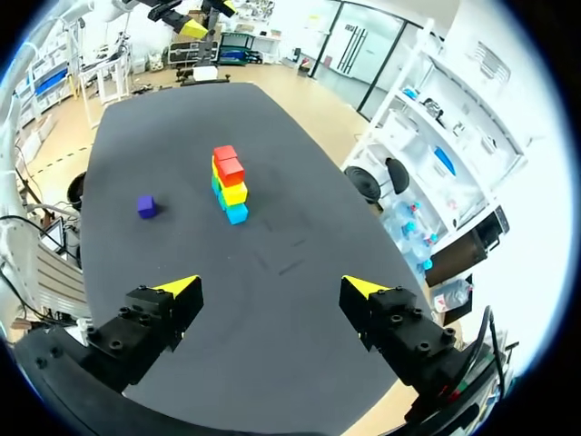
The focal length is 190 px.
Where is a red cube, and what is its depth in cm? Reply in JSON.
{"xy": [231, 172], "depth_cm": 26.5}
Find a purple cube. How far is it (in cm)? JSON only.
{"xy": [146, 204], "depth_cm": 28.4}
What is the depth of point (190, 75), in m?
2.103
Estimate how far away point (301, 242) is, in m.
0.372
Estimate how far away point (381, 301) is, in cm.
6.8
